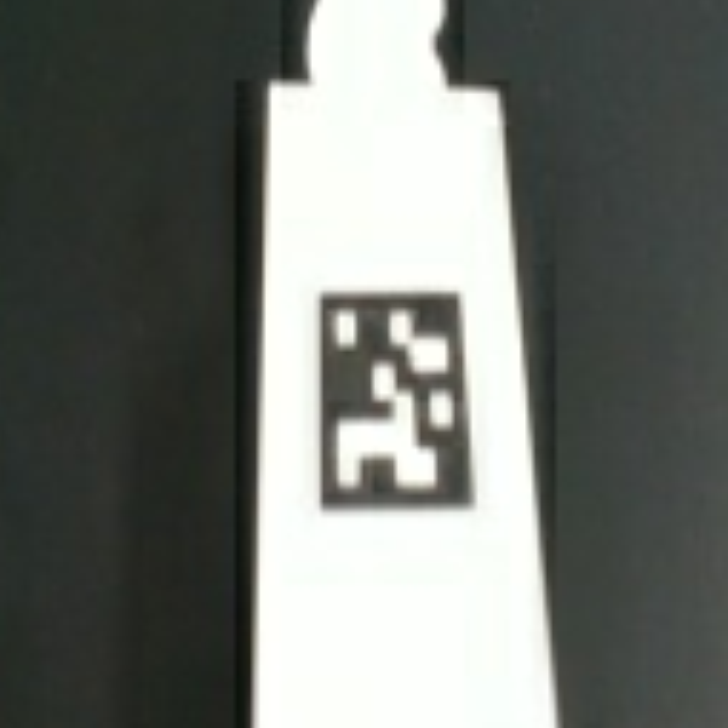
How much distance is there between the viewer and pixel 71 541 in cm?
14.9

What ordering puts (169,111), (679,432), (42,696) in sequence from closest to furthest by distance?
(42,696) < (679,432) < (169,111)

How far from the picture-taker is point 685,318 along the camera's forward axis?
0.170 m

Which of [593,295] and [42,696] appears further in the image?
[593,295]

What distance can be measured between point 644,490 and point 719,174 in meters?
0.048

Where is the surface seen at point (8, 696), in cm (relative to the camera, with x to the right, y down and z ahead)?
(-5.4, 2.9, 14.0)

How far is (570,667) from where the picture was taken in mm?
145

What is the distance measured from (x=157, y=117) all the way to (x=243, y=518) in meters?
0.056

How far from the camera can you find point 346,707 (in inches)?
4.10

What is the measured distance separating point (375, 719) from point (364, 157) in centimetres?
5.0

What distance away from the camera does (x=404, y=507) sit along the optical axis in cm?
11.4

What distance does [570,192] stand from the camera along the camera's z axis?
0.589 ft

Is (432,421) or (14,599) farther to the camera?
(14,599)

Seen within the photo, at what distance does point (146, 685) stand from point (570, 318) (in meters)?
0.084

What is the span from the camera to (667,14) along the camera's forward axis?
198 mm

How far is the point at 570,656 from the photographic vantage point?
0.146 m

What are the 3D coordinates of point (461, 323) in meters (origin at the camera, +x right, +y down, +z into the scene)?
(0.013, -0.003, 0.124)

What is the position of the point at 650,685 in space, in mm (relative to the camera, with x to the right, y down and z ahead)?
(46, 29, 145)

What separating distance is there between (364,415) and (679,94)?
0.341 ft

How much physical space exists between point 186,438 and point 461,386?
0.057 meters

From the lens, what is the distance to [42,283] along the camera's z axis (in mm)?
166

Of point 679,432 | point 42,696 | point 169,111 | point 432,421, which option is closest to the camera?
point 432,421

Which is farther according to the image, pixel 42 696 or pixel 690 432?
pixel 690 432
